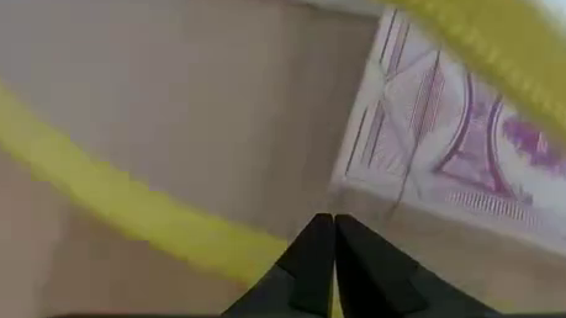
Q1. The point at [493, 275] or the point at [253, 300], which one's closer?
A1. The point at [253, 300]

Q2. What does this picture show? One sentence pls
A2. A blurry wrist-camera view of dark gripper tips over a brownish surface, with yellow strips and a white item printed with a purple pattern.

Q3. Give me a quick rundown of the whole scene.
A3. A blurry close-up of a brownish surface, with a yellow band curving across the left and another yellow strip at the top right. A flat white piece with a purple printed pattern sits on the right. Dark, angular gripper parts show at the bottom edge.

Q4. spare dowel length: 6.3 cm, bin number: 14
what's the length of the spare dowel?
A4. 6.3 cm

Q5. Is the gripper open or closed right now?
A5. It looks closed

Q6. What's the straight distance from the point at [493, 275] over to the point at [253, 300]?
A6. Around 0.102 meters

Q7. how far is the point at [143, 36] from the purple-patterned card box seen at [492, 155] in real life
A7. Around 0.140 meters

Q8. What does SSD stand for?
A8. Solid-state drive

